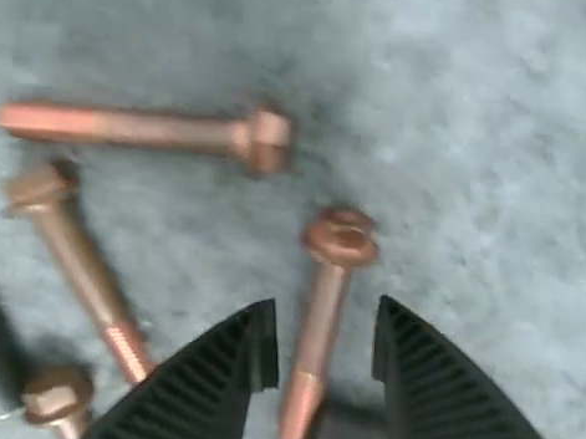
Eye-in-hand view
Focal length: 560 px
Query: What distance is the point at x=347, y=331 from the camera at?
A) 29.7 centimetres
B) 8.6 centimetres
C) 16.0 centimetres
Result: C) 16.0 centimetres
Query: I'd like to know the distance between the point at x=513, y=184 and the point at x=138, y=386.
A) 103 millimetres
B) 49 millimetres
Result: A) 103 millimetres
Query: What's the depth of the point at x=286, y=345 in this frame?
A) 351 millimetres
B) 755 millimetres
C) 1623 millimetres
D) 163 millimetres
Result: D) 163 millimetres
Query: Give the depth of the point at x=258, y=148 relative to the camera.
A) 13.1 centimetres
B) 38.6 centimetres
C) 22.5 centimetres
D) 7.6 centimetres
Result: A) 13.1 centimetres
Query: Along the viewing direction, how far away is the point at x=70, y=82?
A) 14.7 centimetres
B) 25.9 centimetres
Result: A) 14.7 centimetres
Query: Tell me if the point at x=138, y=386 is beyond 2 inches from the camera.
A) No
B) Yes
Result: B) Yes
